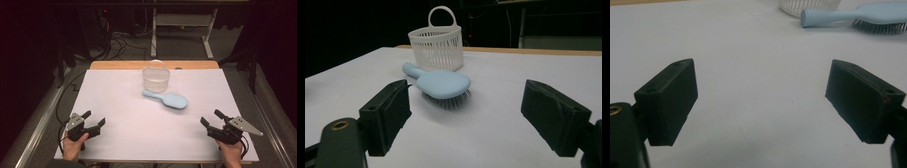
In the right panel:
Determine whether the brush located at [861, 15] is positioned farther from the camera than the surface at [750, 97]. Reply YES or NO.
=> YES
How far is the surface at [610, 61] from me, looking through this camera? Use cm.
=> It's 19.9 centimeters away.
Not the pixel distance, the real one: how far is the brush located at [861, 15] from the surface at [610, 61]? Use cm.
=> It comes to 39.1 centimeters.
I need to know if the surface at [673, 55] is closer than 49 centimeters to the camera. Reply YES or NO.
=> YES
